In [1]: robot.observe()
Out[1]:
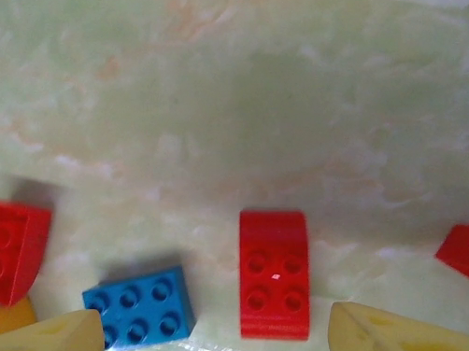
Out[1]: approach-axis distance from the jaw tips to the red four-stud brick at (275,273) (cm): 6.3
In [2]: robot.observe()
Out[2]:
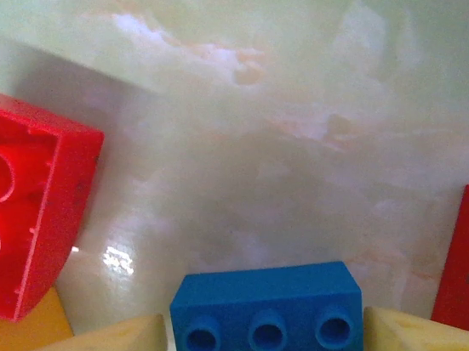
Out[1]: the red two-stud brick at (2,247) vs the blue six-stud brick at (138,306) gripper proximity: blue six-stud brick
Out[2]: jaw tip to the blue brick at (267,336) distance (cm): 1.1
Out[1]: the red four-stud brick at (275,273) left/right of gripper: right
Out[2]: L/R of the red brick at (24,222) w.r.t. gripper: left
